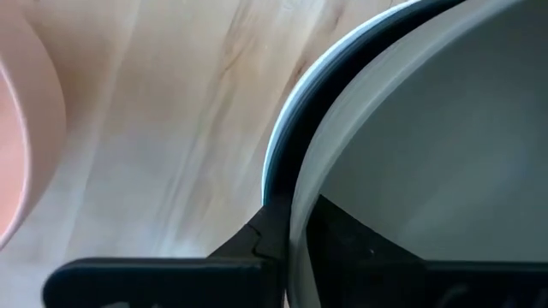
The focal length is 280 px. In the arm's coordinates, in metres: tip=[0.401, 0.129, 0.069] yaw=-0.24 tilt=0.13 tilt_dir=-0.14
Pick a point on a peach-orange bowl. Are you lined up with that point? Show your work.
Peach-orange bowl: at (31, 94)
Where the gripper would land: (275, 144)
Offset right in the picture ≈ -0.095 m
Offset up in the picture ≈ 0.044 m
Picture right, in the arm's axes = (cos(yaw), sin(yaw)) = (cos(-0.24), sin(-0.24)) = (0.971, -0.238)
Picture up, in the arm's axes = (-sin(yaw), cos(yaw)) = (0.238, 0.971)
Move = offset right × picture right + offset up × picture up = -0.095 × (0.971, -0.238) + 0.044 × (0.238, 0.971) = (-0.082, 0.065) m
Goal = tip + move = (0.401, 0.129) + (-0.082, 0.065) = (0.319, 0.194) m
Length of the move = √((-0.082)² + 0.065²) = 0.105 m
Lined up (within 0.02 m)? 0.105 ≥ 0.02, so no
